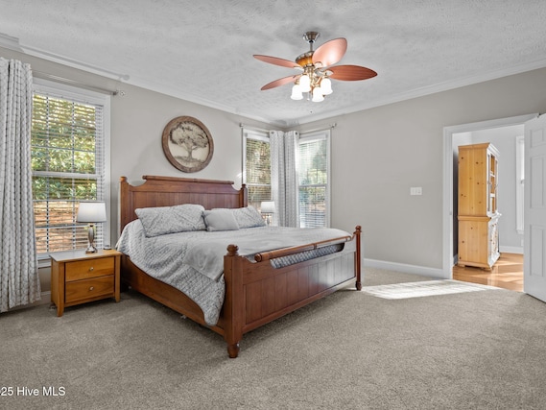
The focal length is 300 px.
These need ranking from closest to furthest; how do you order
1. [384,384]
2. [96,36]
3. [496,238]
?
[384,384] → [96,36] → [496,238]

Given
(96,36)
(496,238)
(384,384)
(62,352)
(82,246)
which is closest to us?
(384,384)

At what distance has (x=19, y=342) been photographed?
7.58ft

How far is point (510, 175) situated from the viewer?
5.90m

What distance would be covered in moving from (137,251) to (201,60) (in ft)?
7.03

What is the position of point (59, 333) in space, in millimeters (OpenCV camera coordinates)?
(-1695, 1021, 2456)

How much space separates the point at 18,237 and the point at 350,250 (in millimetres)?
3288

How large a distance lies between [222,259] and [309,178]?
3.66m

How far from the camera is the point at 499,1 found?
222 centimetres

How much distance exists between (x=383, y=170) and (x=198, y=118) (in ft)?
9.53

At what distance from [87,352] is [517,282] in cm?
470

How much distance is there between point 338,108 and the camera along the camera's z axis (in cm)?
492

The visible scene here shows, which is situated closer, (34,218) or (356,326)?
(356,326)

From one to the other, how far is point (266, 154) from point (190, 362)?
13.4ft

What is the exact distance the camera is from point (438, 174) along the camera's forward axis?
3989mm

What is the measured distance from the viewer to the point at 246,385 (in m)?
1.74

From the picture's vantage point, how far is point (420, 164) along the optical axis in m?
4.16

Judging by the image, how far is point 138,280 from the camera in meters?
3.23

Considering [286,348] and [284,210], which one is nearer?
[286,348]

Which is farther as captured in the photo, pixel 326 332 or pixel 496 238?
pixel 496 238

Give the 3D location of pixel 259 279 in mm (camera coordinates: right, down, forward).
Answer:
(-99, 564, 2270)

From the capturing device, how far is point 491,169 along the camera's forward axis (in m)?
4.96

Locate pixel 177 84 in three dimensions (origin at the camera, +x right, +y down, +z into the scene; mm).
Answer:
(-1240, -1569, 3953)
